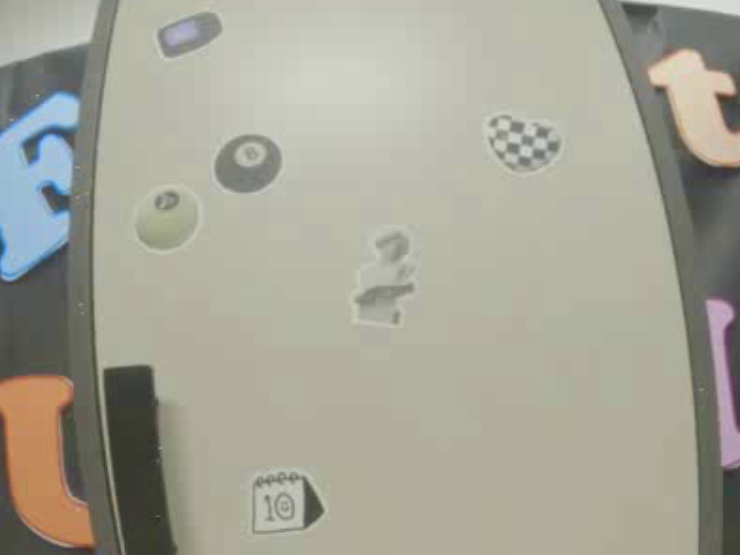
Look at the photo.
Let me know the depth of the point at (399,399). Answer: Roughly 31.6 cm.
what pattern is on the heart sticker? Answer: black and white checks
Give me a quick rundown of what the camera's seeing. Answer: A pale, flat panel with a dark frame fills most of the view, with several stickers on it and a black block-like piece at the lower left. Big colourful letter shapes sit on a dark background to either side. The image is a bit blurry and washed out.
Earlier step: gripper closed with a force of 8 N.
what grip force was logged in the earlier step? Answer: 8 N
Give me the depth of the spot at (304,346). Answer: Roughly 32.6 cm.
Tell me the distance between the camera and the spot at (134,552). Answer: Roughly 28.8 cm.
